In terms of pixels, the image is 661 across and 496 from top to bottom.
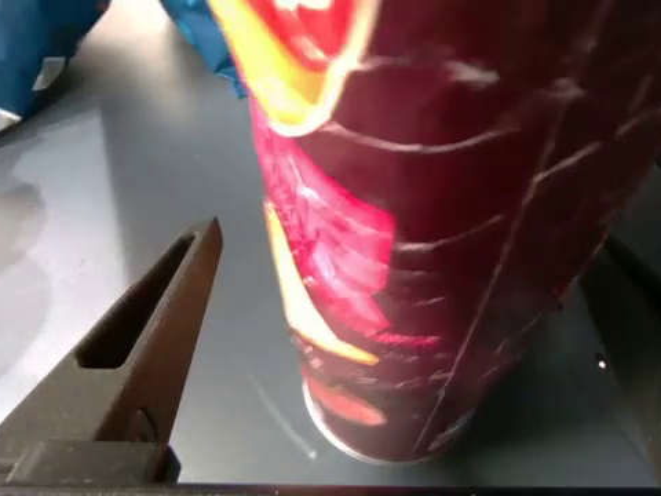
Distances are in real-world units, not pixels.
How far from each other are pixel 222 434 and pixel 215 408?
11 millimetres

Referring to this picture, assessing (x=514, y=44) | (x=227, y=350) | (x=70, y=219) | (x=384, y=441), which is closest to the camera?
(x=514, y=44)

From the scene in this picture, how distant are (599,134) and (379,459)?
12.8 cm

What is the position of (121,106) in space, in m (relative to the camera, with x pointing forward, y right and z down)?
(0.302, -0.134, -0.091)

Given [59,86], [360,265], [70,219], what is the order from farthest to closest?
[59,86], [70,219], [360,265]

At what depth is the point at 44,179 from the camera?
0.27 metres

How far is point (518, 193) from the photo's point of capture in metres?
0.05

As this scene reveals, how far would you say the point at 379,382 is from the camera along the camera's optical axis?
0.305ft

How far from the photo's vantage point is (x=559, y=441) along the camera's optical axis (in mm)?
166

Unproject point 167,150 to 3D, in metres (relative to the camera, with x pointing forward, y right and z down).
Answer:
(0.276, -0.096, -0.058)

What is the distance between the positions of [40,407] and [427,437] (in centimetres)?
9.0

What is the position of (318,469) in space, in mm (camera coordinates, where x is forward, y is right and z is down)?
(169, -4, 83)

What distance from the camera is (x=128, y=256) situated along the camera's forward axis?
231mm

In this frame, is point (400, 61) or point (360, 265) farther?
point (360, 265)

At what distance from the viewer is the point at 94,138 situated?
0.934ft

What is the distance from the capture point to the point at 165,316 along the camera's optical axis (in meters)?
0.09

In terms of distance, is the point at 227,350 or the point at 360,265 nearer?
the point at 360,265

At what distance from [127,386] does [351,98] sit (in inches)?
2.33

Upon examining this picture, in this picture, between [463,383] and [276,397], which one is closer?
[463,383]

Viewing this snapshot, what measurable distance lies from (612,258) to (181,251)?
3.87 inches

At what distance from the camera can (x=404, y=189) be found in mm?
51

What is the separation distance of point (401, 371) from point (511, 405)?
0.11 meters

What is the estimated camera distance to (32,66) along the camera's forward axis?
26.9 centimetres
